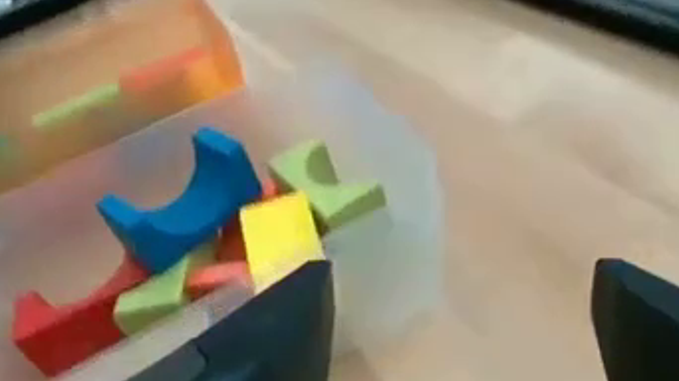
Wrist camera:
Input: So is the blue arch at pixel 183,203 further from the camera than 400 mm, would you say?
A) No
B) Yes
Output: A) No
Input: So is the surface at 175,46 further from the camera than 300 mm, would you say?
A) Yes
B) No
Output: A) Yes
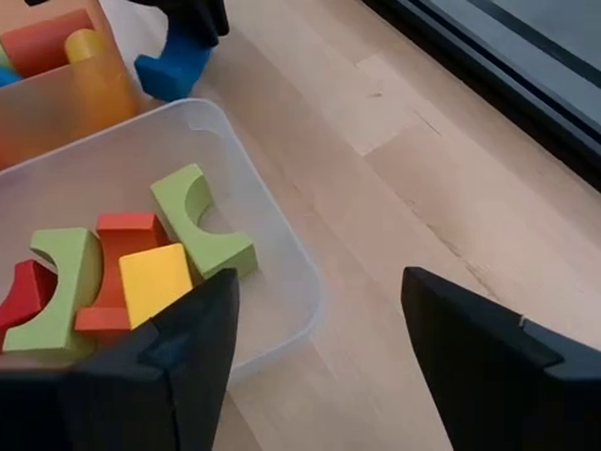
Input: So is the surface at 388,326 further from the camera than 100 mm, would you say?
A) No
B) Yes
Output: B) Yes
Input: So is the surface at 79,313 further from the camera than 120 mm, would you say?
A) No
B) Yes
Output: B) Yes
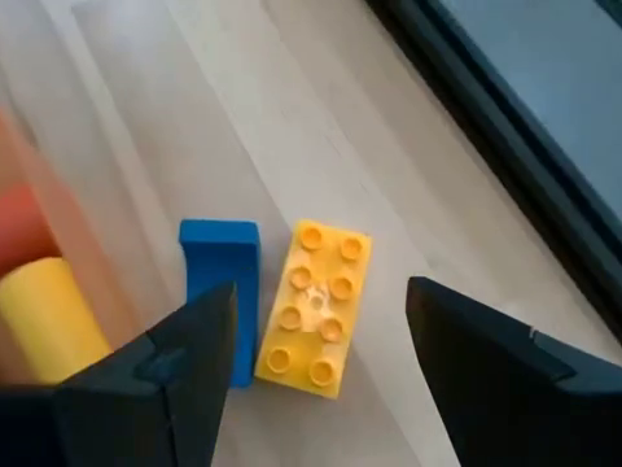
Input: So is the blue block at pixel 220,258 further from the camera than 70 mm, would you say?
A) No
B) Yes
Output: B) Yes
Input: So is the yellow studded brick at pixel 316,305 further from the camera than 100 mm, would you say?
A) No
B) Yes
Output: B) Yes
